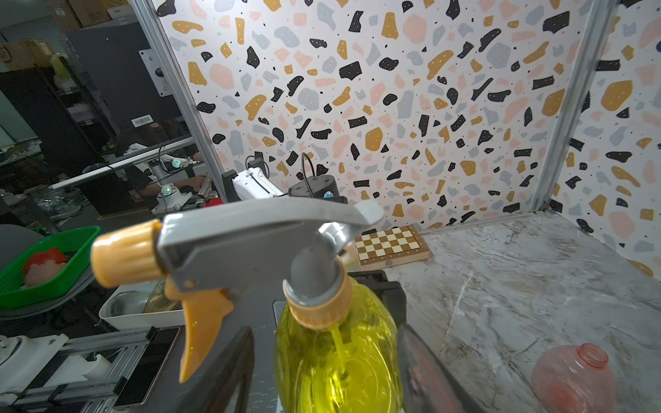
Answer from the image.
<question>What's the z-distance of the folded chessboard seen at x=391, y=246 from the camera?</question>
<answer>about 702mm</answer>
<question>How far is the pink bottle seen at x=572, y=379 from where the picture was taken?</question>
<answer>about 351mm</answer>
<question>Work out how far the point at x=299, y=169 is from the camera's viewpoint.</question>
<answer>about 730mm</answer>
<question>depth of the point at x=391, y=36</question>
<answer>about 577mm</answer>
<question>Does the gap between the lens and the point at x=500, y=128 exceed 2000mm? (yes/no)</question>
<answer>no</answer>
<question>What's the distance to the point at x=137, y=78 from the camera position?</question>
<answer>about 652mm</answer>
